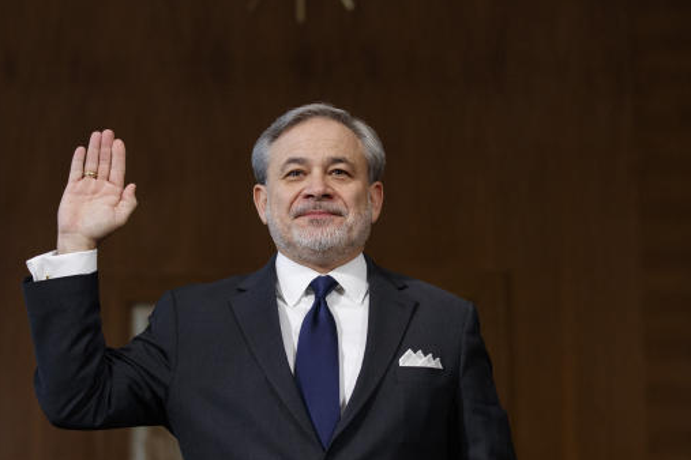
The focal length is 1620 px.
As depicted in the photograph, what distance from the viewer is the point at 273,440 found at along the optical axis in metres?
2.58

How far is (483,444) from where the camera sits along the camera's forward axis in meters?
2.65

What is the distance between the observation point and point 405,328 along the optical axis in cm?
270

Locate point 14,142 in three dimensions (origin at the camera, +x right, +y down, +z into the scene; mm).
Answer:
(-1426, -379, 6981)

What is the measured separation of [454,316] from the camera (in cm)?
274

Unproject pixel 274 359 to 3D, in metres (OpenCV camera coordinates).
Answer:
(-0.12, 0.21, 2.64)

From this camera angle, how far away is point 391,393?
2.62 m

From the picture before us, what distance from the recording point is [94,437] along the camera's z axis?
6.79 meters

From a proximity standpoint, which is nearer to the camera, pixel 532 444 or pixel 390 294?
pixel 390 294

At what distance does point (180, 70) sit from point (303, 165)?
4.39m

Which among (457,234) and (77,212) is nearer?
(77,212)

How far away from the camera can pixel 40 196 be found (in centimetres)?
693

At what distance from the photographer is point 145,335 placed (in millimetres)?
2746

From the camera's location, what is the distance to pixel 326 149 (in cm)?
277

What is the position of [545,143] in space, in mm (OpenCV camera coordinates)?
(869, -375, 7050)

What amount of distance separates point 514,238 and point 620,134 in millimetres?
653

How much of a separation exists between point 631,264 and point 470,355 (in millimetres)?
4358

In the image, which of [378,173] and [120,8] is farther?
[120,8]

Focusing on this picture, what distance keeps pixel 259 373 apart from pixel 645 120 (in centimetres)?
470

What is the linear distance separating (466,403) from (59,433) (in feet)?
14.2

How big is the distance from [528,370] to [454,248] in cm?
61
